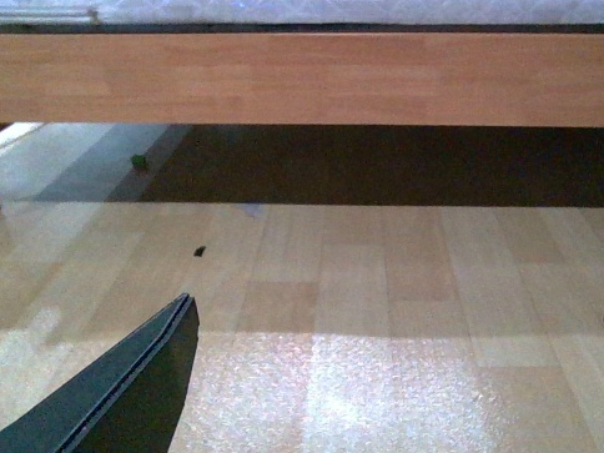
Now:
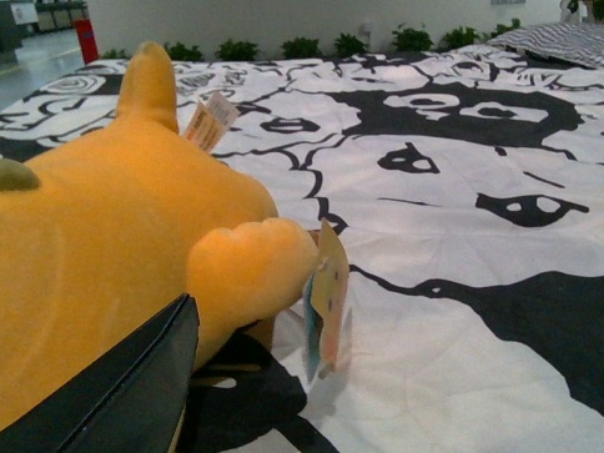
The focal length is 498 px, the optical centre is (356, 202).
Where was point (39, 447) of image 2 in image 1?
on the gripper
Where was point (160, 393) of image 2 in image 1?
on the gripper
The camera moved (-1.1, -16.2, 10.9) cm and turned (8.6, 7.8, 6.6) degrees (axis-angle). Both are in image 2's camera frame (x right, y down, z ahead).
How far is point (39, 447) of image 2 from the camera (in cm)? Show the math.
Same point in image 1: it moves with the camera, so can't triangulate
Estimated depth: about 6.2 cm
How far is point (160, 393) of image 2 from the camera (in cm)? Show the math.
Same point in image 1: it moves with the camera, so can't triangulate
Estimated depth: about 8.5 cm
